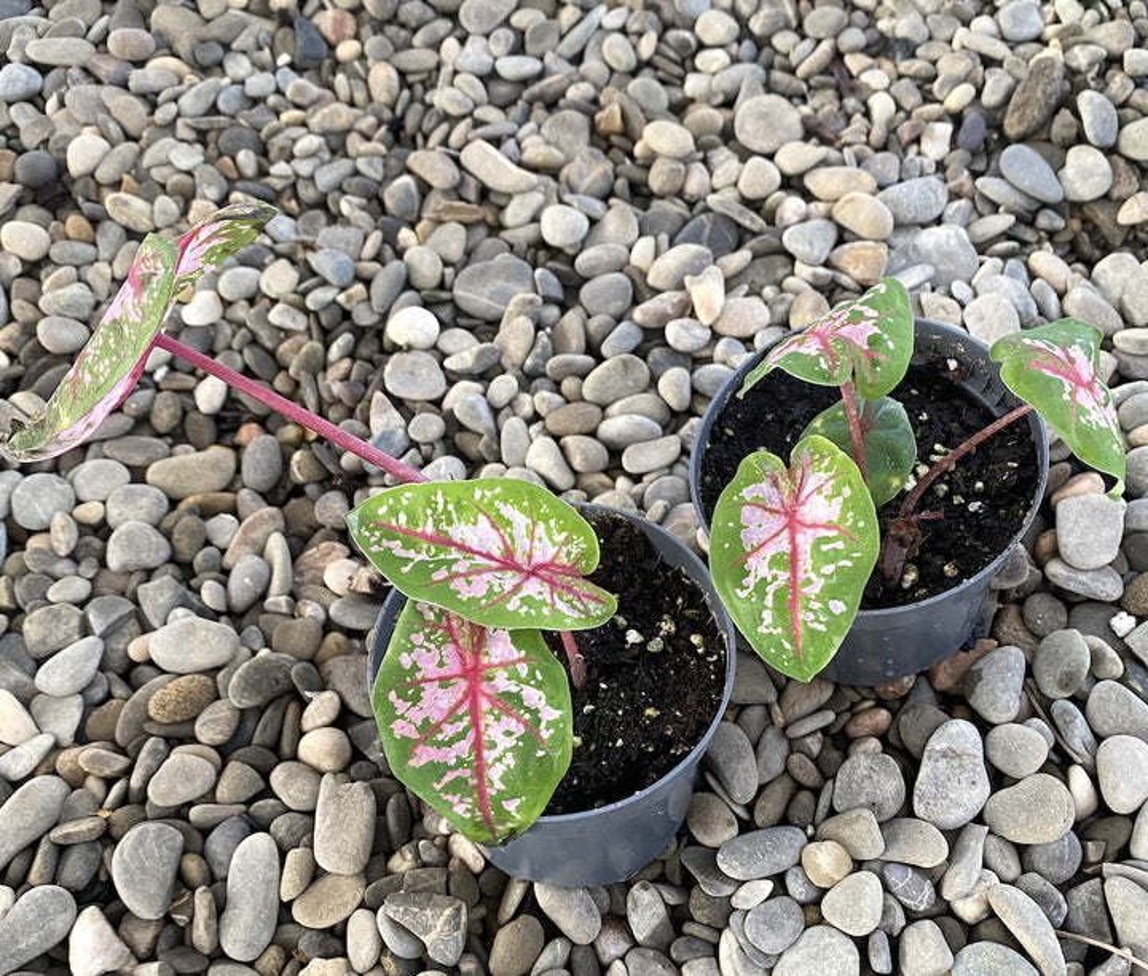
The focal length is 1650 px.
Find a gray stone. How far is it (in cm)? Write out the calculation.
Location: (251, 898)
Opposite edges: (241, 960), (260, 833)
Span in the image = sqrt((260 - 241)**2 + (960 - 833)**2) = 128 px
Physical span ~ 4.4 cm
Depth = focal length * physical span / span in the image = 1650 * 4.4 / 128 = 56.7 cm
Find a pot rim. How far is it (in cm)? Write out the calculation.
Location: (719, 617)
Opposite edges: (372, 694), (732, 621)
Span in the image = sqrt((732 - 372)**2 + (694 - 621)**2) = 367 px
Physical span ~ 12.0 cm
Depth = focal length * physical span / span in the image = 1650 * 12.0 / 367 = 54.0 cm
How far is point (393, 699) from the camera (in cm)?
47.7
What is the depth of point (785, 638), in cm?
47.1
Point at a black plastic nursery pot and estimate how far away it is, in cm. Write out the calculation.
Location: (633, 814)
Opposite edges: (579, 884), (659, 527)
Span in the image = sqrt((659 - 579)**2 + (884 - 527)**2) = 366 px
Physical span ~ 11.7 cm
Depth = focal length * physical span / span in the image = 1650 * 11.7 / 366 = 52.7 cm
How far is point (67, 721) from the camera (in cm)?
59.9
